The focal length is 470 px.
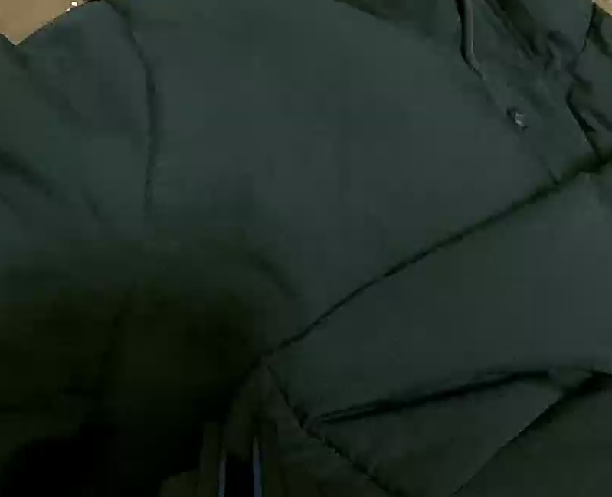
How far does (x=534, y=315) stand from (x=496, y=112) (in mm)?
108

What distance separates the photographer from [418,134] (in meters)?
0.183

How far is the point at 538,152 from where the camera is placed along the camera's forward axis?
205 millimetres

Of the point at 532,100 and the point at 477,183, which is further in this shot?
the point at 532,100

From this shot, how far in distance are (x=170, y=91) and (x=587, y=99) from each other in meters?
0.229

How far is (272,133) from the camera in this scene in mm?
169

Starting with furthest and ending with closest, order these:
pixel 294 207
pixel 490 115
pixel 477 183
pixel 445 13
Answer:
pixel 445 13 → pixel 490 115 → pixel 477 183 → pixel 294 207

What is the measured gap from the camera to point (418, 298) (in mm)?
149

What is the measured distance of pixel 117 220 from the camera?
150mm

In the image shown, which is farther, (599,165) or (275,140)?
(599,165)

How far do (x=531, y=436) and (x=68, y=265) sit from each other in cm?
16.4

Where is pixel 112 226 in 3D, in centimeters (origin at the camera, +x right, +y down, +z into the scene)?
(-6.4, -0.9, 14.9)

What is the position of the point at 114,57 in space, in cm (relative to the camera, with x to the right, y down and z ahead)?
(-7.7, -8.3, 17.6)

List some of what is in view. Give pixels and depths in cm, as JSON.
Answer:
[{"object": "large black puffer jacket", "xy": [269, 145], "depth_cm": 16.6}]

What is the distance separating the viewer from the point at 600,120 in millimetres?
229

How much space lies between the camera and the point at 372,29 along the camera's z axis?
21.0 centimetres

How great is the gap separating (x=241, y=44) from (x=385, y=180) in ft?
0.277

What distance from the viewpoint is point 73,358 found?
12.5 cm
